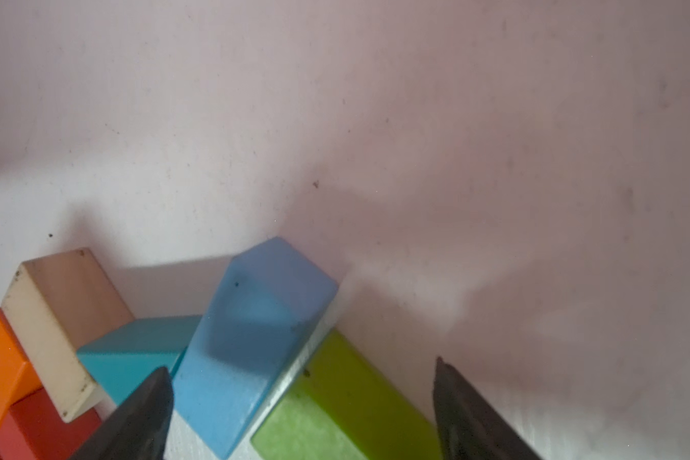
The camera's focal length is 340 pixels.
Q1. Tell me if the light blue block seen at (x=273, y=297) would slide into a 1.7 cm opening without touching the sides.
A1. No

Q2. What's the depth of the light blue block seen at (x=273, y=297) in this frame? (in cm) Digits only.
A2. 9.7

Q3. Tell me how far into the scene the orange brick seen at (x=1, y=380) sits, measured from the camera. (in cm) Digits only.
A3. 15.9

